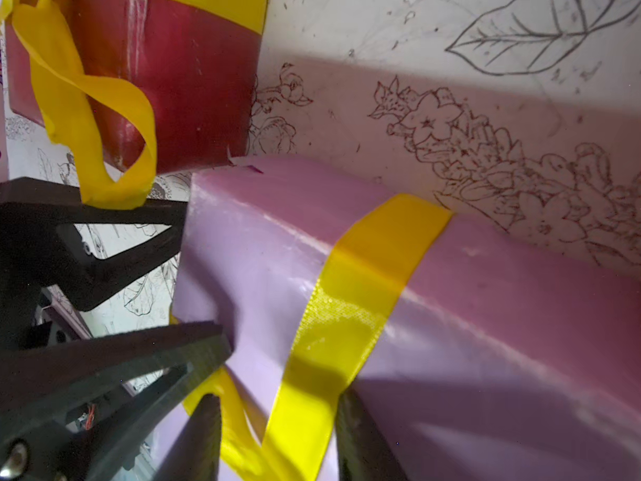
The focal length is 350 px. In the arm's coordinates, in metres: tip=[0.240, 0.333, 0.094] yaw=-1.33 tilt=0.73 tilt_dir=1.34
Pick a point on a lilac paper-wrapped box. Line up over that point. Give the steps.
Lilac paper-wrapped box: pixel (515, 386)
Where the gripper would land: (299, 397)
Offset right in the picture ~ 0.051 m
Offset up in the picture ~ 0.023 m
Picture right, in the arm's axes = (cos(yaw), sin(yaw)) = (cos(-1.33), sin(-1.33)) = (0.238, -0.971)
Picture up, in the arm's axes = (-sin(yaw), cos(yaw)) = (0.971, 0.238)
Move = offset right * picture right + offset up * picture up = 0.051 * (0.238, -0.971) + 0.023 * (0.971, 0.238) = (0.034, -0.044) m
New position = tip + move = (0.240, 0.333) + (0.034, -0.044) = (0.274, 0.289) m
Length of the move = sqrt(0.034**2 + (-0.044)**2) = 0.056 m
Lined up before the move (within 0.02 m)? 0.056 >= 0.02, so no
